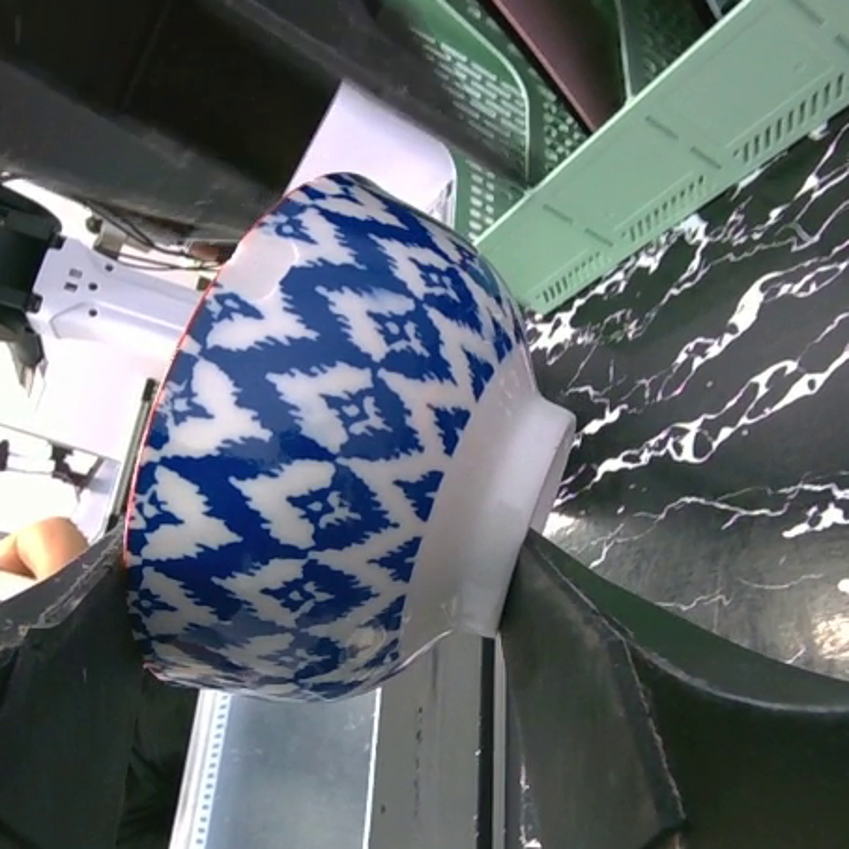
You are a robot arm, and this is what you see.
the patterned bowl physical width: 63 millimetres.
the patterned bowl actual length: 91 millimetres.
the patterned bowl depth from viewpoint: 111 millimetres.
